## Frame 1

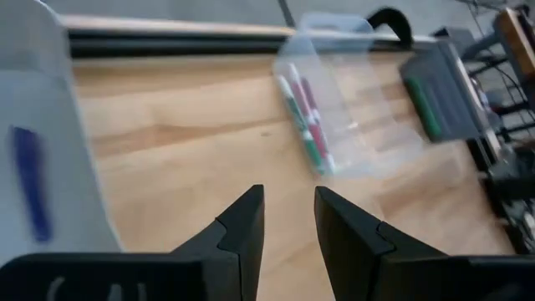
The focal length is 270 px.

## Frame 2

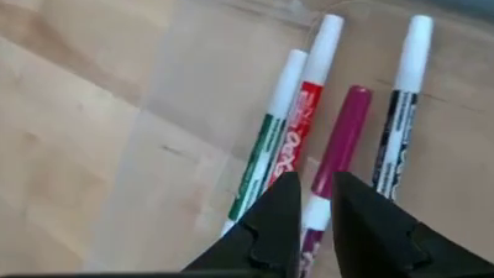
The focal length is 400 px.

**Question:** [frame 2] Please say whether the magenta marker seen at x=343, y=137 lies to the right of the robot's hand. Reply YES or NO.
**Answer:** YES.

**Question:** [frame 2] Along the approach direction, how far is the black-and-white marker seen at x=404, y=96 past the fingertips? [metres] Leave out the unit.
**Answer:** 0.053

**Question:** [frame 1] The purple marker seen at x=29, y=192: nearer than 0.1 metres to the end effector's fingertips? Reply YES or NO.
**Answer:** NO.

